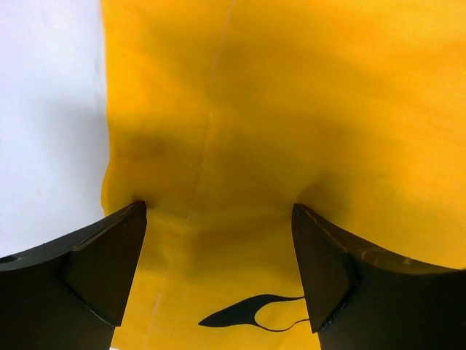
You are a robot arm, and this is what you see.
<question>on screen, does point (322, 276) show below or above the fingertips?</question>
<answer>below</answer>
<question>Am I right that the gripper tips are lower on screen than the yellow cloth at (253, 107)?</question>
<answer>yes</answer>
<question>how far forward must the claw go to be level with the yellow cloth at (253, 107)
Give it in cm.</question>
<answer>2.2 centimetres</answer>
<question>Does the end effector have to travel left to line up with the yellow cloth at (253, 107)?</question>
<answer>no</answer>
